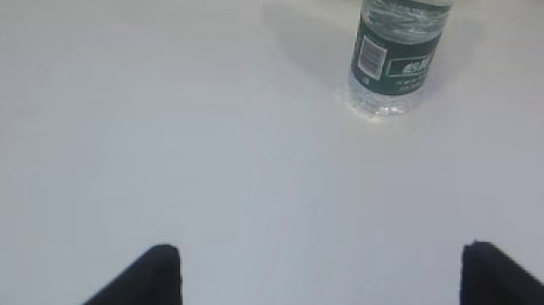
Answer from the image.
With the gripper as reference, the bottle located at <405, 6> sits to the right.
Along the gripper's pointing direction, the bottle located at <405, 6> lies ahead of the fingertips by 11 inches.
